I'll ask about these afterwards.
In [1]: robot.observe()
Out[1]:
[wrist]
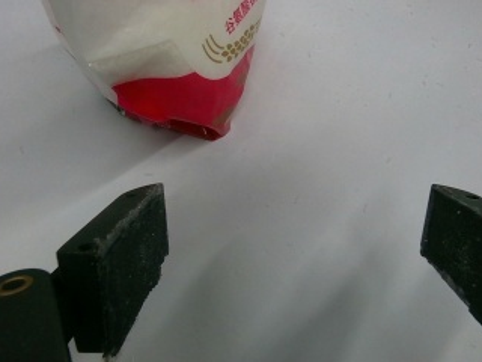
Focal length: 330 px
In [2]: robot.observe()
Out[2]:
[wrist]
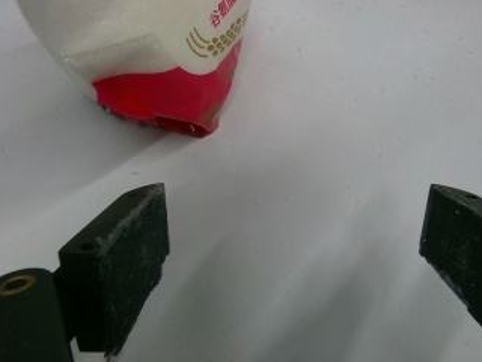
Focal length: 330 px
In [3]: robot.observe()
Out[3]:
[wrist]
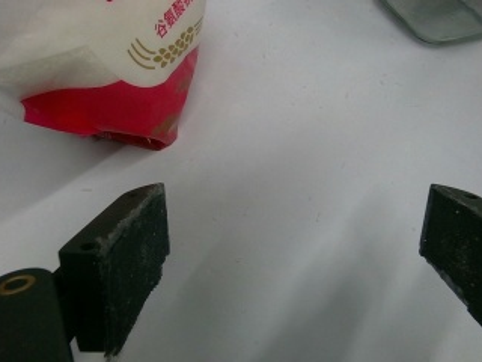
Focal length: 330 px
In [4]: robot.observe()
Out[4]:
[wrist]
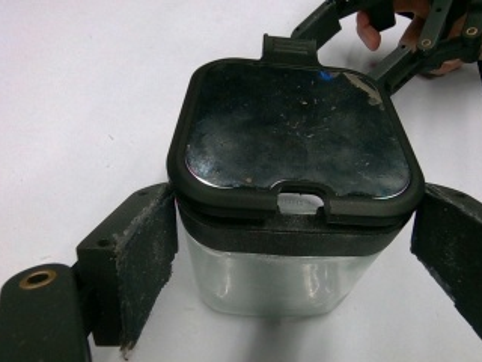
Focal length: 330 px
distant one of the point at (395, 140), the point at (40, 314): point at (395, 140)
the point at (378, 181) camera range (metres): 0.091
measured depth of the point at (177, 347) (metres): 0.144
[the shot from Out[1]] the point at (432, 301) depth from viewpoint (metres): 0.116
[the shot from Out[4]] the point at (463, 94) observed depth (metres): 0.264
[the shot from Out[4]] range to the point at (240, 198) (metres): 0.088
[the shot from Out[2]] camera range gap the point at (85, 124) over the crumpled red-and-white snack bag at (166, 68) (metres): 0.048
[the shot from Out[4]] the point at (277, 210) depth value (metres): 0.092
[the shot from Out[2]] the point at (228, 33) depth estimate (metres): 0.121
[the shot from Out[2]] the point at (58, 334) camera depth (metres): 0.049
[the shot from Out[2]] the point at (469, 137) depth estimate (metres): 0.152
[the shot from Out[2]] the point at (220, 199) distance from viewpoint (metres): 0.134
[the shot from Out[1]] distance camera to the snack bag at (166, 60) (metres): 0.102
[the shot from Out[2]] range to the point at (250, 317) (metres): 0.112
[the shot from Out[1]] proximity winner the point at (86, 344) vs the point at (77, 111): point at (86, 344)
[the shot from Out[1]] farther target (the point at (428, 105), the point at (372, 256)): point at (428, 105)
